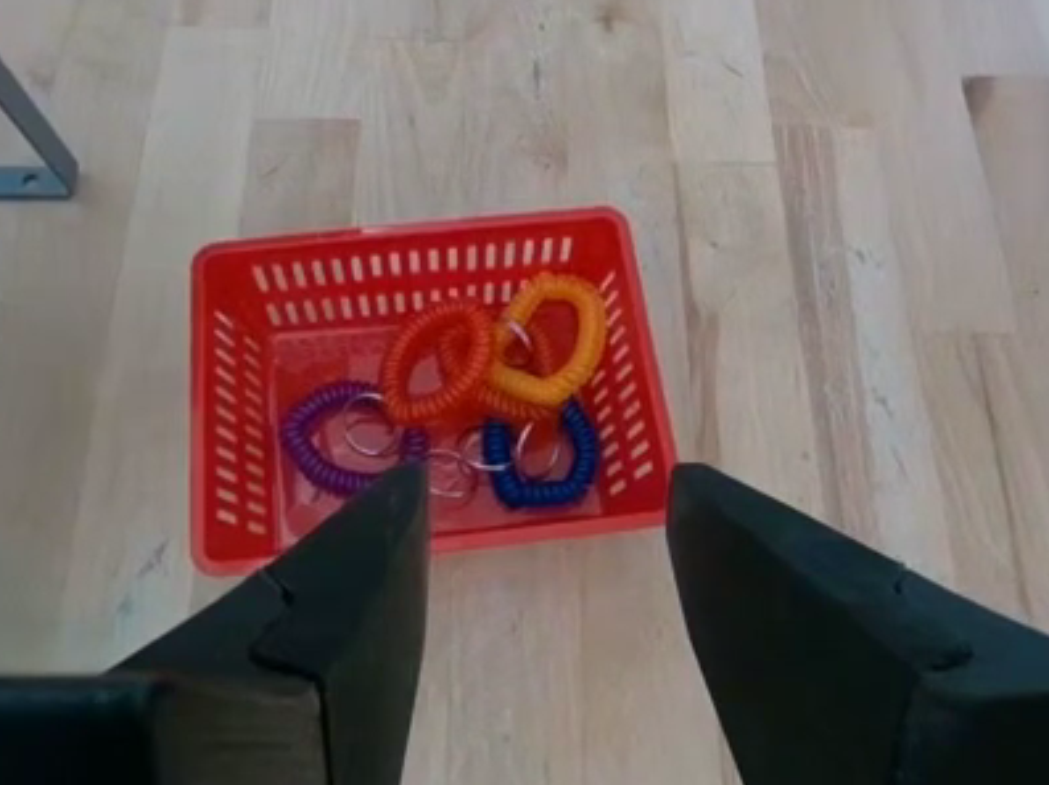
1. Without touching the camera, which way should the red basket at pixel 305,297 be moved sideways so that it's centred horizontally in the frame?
Right
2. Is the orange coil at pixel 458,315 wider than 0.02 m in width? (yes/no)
Yes
